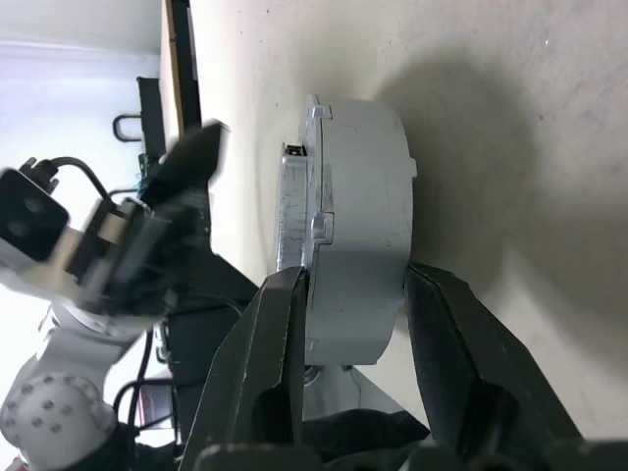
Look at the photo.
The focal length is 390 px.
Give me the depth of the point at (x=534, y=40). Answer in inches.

3.3 inches.

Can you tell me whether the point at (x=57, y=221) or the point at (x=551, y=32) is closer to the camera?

The point at (x=551, y=32).

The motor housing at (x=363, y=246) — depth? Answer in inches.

3.6 inches.

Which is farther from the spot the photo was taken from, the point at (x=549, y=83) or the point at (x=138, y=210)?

The point at (x=138, y=210).

